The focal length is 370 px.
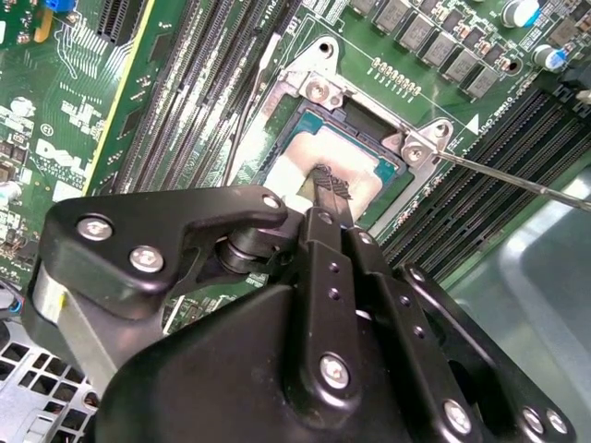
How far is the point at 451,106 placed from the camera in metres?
0.14

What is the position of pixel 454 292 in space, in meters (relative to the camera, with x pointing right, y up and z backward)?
(0.083, -0.037, -0.187)

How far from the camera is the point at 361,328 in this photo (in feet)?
0.29

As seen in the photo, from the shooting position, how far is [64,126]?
0.15 metres

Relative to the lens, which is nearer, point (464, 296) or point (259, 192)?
point (259, 192)

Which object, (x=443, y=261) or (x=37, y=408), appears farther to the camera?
(x=37, y=408)

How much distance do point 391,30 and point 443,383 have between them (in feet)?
0.36

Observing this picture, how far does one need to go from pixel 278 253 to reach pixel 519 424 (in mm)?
72

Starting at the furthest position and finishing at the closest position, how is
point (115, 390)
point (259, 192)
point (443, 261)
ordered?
point (443, 261), point (259, 192), point (115, 390)

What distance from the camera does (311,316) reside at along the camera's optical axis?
0.07 m

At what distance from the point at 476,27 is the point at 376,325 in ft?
0.36

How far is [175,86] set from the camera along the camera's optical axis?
0.455 ft

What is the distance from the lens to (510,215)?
0.535ft

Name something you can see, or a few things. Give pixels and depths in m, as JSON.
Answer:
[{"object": "socket", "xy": [318, 89], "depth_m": 0.135}, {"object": "cpu", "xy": [366, 161], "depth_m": 0.148}]

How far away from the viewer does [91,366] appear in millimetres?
65

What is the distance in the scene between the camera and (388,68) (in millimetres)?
135

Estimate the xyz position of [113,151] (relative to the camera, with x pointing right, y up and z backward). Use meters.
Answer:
(-0.066, 0.025, -0.134)

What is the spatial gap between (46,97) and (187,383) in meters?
0.14
